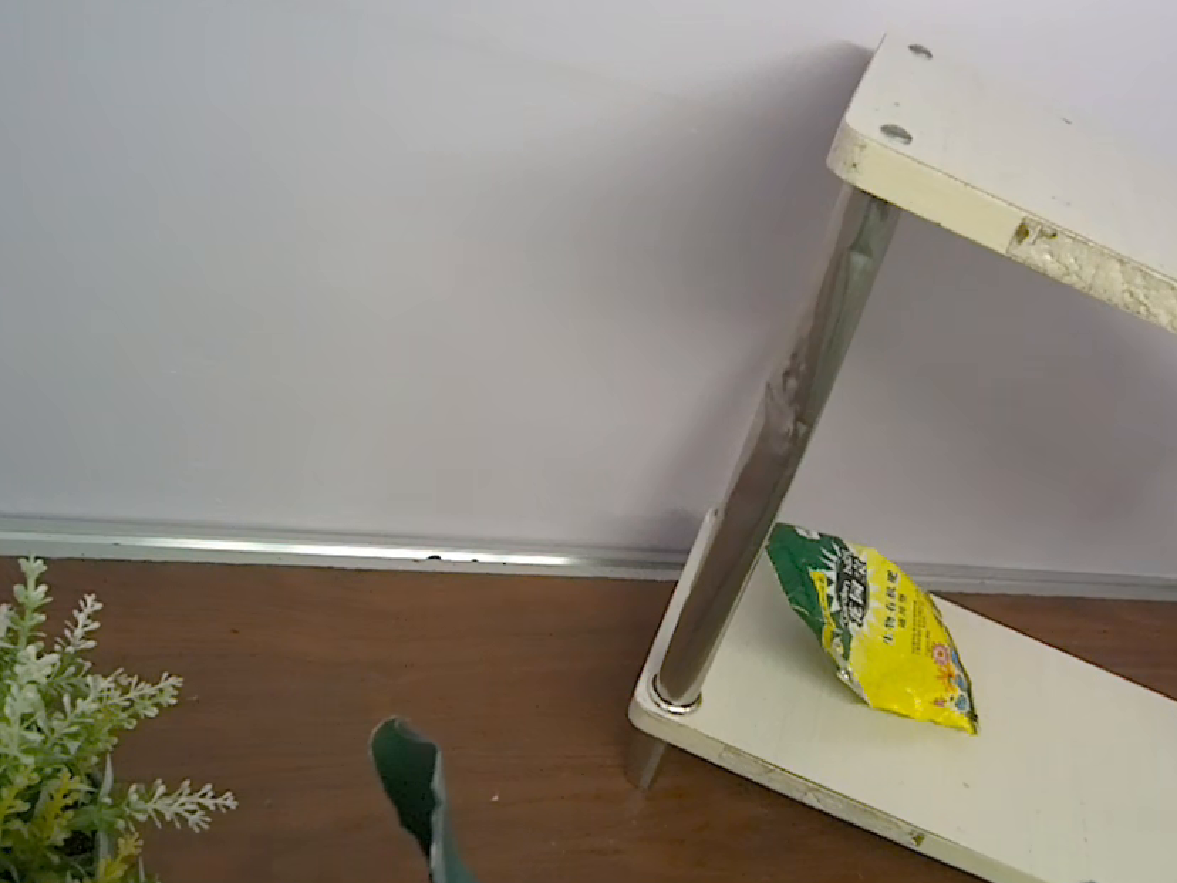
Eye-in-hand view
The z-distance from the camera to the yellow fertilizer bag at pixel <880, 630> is 54.9 centimeters.
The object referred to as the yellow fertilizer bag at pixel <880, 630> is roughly 13.1 centimeters long.
